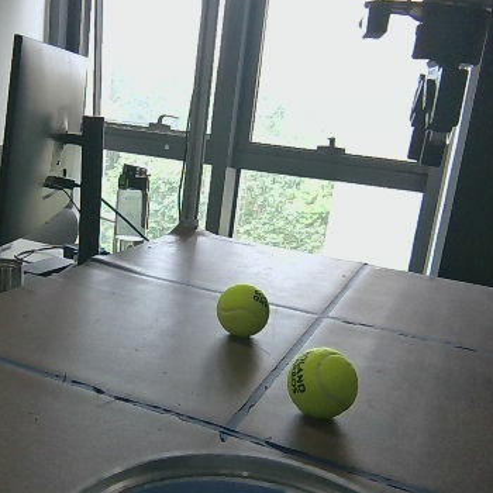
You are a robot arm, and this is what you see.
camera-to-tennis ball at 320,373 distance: 61.3cm.
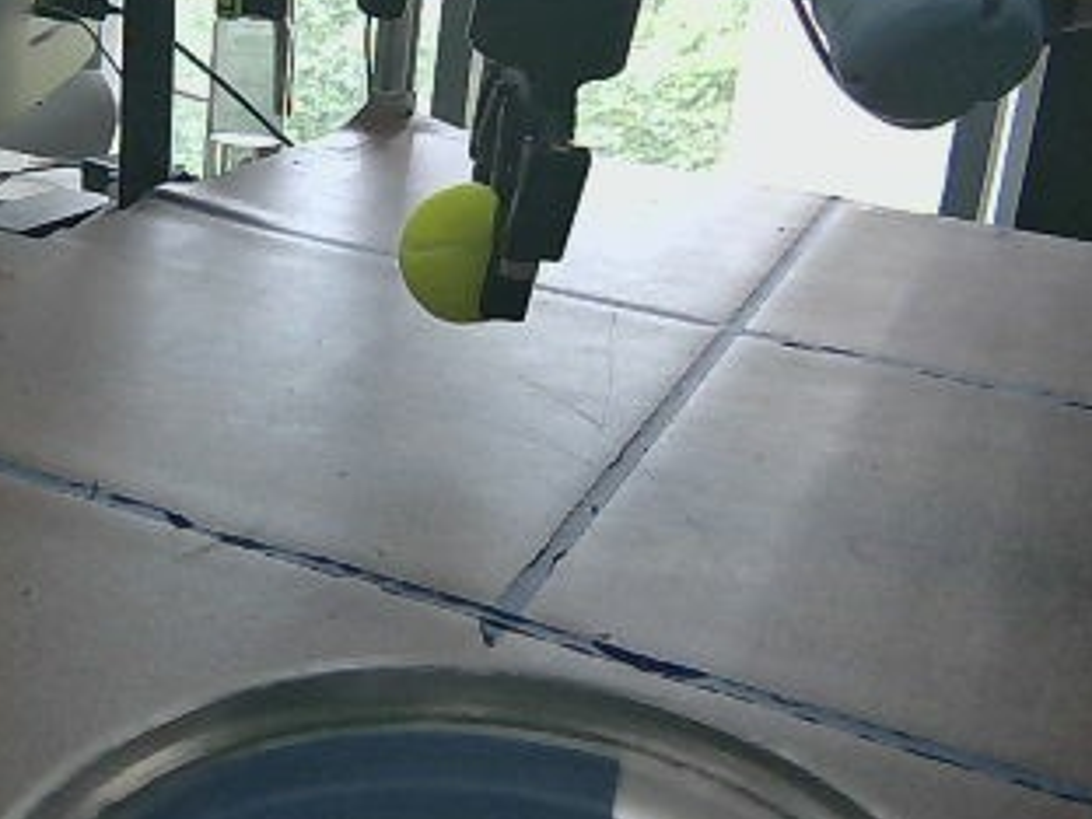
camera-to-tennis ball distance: 69.4cm.
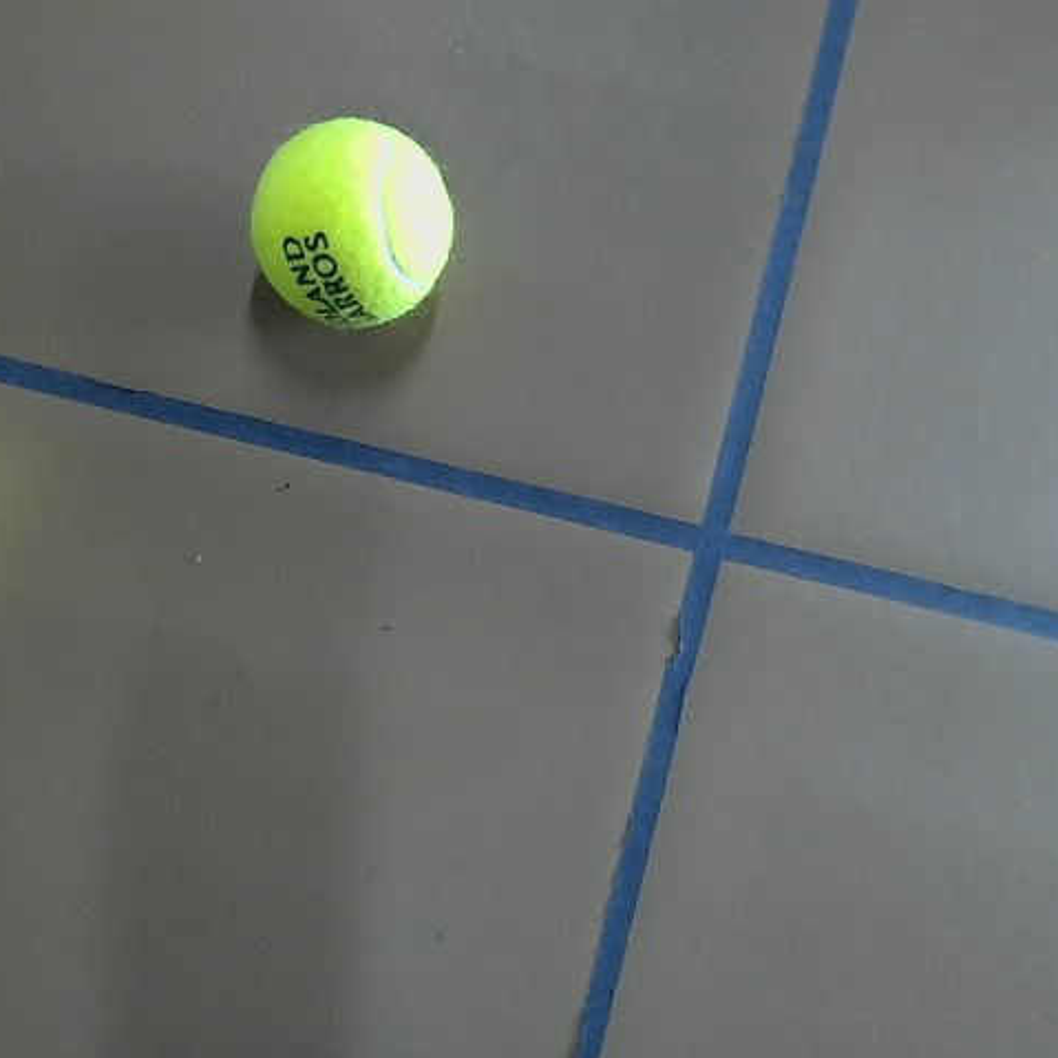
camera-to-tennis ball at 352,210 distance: 31.8cm.
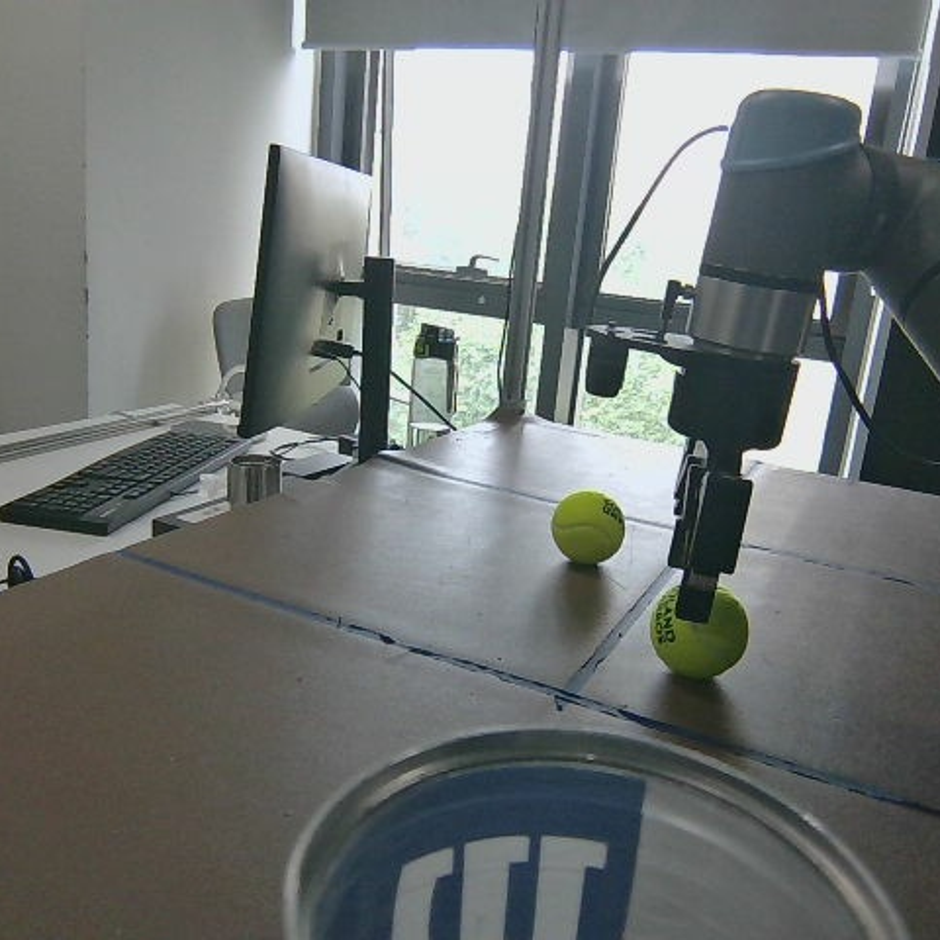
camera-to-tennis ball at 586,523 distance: 80.2cm.
